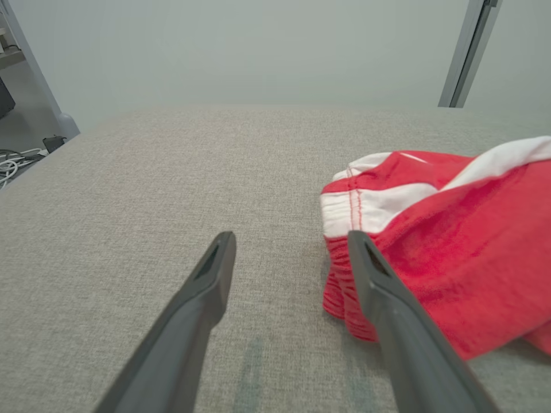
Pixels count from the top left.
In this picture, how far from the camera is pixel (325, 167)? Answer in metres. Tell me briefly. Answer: Pixel (325, 167) sits about 0.258 m away.
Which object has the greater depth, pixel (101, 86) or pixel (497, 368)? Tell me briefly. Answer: That's pixel (101, 86).
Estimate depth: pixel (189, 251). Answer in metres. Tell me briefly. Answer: The depth is 0.194 m.
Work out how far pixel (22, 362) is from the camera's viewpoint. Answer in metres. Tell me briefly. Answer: Around 0.150 m.
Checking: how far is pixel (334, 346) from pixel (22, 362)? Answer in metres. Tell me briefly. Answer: I get 0.166 m.
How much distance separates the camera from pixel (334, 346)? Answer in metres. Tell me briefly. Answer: Pixel (334, 346) sits about 0.139 m away.
